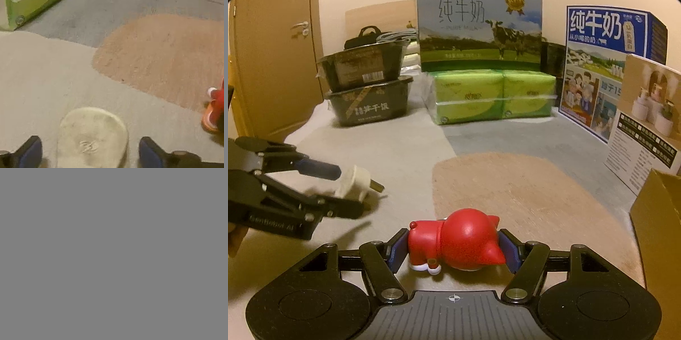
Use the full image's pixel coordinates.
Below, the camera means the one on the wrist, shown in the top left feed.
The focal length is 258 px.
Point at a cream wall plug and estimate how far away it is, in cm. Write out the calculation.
Pixel: (91, 153)
Endpoints: (56, 147), (127, 151)
Size in the image = sqrt((127 - 56)^2 + (151 - 147)^2) = 71 px
Actual size: about 4.3 cm
Depth = focal length * actual size / size in the image = 258 * 4.3 / 71 = 15.6 cm
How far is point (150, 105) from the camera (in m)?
0.212
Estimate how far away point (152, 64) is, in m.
0.255
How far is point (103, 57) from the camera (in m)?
0.269
